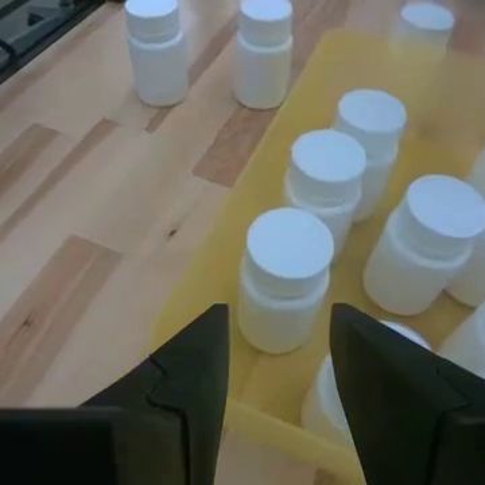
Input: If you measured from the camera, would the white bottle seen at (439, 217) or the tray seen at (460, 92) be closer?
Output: the white bottle
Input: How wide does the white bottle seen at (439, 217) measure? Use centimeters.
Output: approx. 3.8 centimeters
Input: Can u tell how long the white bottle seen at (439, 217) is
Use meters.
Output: approx. 0.074 meters
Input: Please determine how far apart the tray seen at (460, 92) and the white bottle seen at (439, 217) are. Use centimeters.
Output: approx. 14.5 centimeters
